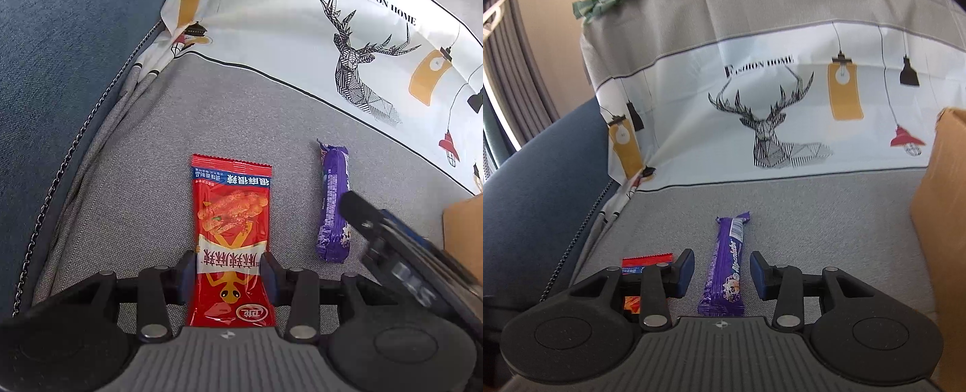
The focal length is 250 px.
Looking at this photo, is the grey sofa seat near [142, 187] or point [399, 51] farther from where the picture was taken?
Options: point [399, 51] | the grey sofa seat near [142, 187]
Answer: point [399, 51]
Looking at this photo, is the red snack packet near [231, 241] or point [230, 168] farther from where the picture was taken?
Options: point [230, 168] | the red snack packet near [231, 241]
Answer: point [230, 168]
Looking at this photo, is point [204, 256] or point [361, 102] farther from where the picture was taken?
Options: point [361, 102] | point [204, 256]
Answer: point [361, 102]
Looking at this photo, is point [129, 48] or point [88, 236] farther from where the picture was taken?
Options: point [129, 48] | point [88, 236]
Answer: point [129, 48]
